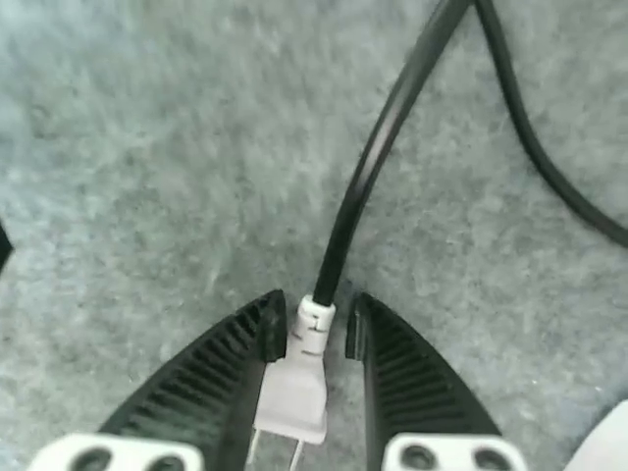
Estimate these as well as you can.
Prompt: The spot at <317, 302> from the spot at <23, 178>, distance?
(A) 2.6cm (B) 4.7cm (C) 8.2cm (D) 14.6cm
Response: (C)

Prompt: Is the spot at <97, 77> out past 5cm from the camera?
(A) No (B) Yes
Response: (B)

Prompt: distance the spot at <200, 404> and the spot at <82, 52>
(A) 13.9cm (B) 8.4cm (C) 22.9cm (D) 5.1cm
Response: (B)

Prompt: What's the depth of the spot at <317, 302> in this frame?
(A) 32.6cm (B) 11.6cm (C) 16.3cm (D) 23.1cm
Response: (B)

